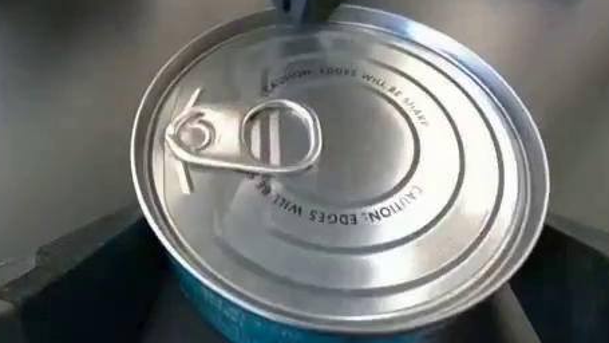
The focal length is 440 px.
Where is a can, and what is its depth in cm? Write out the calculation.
Location: (341, 165)
Edges: (222, 25), (446, 321)
Span in the image = √((446 - 222)² + (321 - 25)²) = 371 px
Physical span ≈ 7.7 cm
Distance from the camera = focal length · physical span / span in the image = 440 · 7.7 / 371 = 9.1 cm
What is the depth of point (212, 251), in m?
0.07
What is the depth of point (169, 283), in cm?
10.6
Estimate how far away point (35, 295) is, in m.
0.06
